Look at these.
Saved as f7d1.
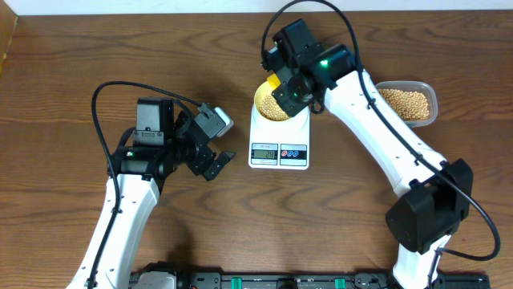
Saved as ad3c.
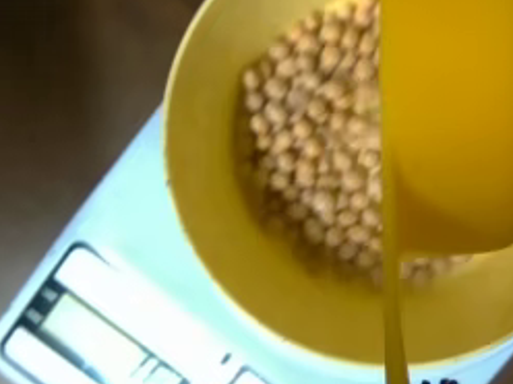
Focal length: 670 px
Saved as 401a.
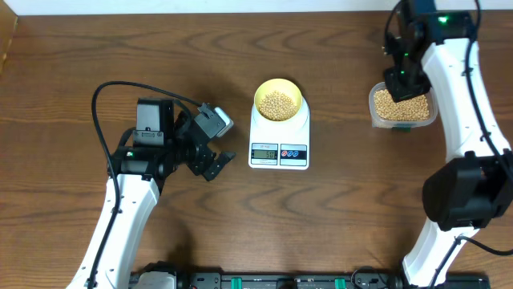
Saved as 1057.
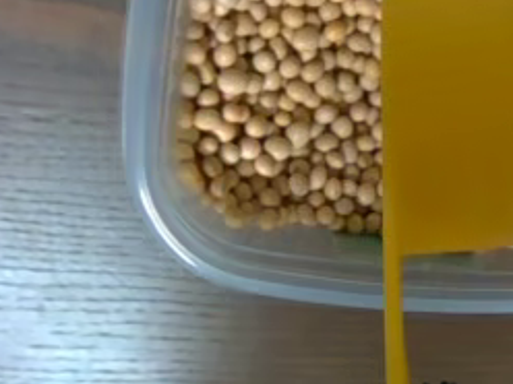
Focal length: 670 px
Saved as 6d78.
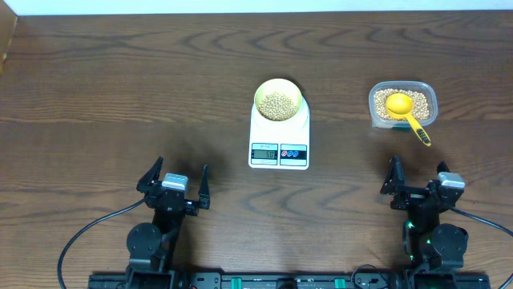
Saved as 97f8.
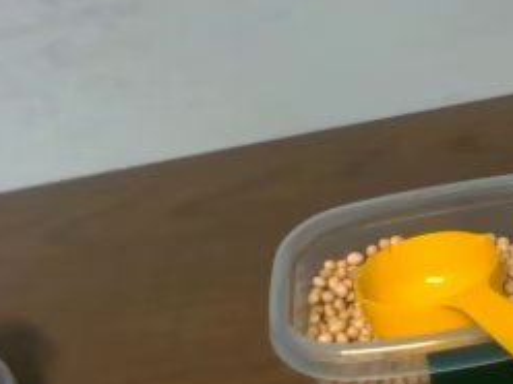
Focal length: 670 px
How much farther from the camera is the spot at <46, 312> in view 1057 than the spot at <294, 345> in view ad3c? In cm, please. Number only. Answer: 9.3
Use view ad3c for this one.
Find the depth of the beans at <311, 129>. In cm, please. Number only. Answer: 20.9
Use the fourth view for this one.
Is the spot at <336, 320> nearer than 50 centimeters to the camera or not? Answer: Yep
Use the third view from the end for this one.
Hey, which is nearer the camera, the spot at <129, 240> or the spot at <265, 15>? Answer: spot at <265, 15>
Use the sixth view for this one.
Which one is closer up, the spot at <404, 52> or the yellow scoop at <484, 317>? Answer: yellow scoop at <484, 317>
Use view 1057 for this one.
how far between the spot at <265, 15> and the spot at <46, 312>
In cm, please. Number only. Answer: 14.8
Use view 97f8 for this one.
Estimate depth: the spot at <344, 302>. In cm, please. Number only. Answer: 31.4
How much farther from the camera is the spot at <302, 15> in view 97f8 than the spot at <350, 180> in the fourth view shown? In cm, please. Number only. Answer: 37.6
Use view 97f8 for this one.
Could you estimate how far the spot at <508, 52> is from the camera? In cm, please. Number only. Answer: 58.4
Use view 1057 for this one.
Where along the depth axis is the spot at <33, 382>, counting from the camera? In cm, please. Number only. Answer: 28.1
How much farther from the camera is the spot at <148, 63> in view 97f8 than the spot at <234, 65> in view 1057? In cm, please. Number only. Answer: 41.4
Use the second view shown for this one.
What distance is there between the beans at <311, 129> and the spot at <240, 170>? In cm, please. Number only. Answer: 2.5
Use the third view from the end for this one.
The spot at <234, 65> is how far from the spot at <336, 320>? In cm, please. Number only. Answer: 13.3
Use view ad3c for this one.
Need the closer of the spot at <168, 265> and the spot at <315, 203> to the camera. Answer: spot at <315, 203>
